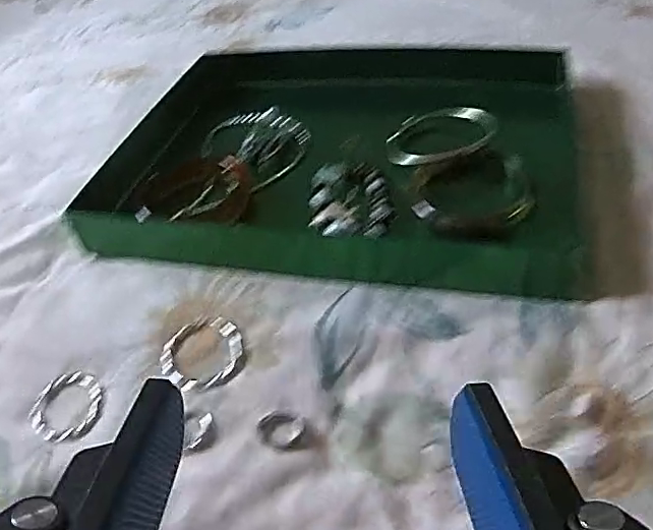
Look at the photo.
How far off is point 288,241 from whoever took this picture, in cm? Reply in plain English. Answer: In camera coordinates, point 288,241 has a depth of 32.7 centimeters.
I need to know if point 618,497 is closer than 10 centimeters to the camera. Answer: no
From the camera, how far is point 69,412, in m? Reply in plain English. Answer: Seen from the camera, point 69,412 lies at a depth of 0.298 meters.
